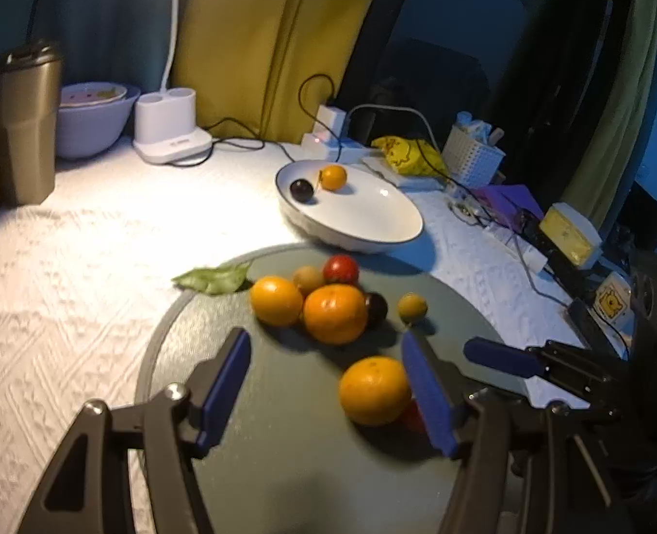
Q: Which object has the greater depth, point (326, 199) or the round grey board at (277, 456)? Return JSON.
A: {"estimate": "point (326, 199)"}
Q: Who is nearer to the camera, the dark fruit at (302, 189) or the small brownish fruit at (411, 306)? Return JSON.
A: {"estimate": "small brownish fruit"}
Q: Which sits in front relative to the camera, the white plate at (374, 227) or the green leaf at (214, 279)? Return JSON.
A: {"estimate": "green leaf"}
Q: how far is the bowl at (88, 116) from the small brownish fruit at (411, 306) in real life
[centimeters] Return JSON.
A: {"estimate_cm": 38.8}
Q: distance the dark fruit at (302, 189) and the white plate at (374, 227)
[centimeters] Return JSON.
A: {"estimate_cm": 9.3}
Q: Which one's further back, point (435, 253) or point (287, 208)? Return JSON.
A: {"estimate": "point (435, 253)"}
